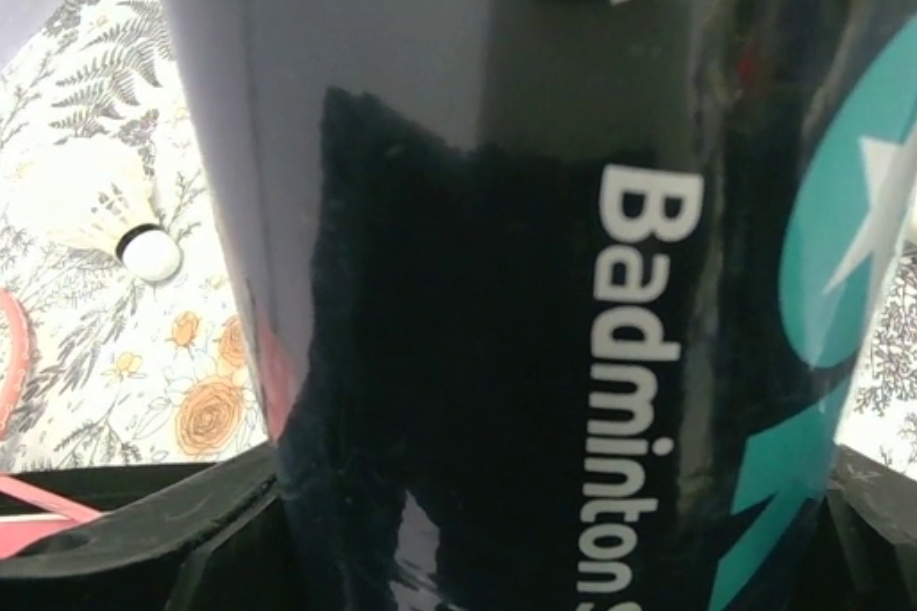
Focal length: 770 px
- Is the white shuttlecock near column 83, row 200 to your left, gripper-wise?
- Yes
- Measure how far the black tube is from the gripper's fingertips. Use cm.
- 10.4 cm
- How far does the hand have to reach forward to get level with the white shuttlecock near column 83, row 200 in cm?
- 21.9 cm
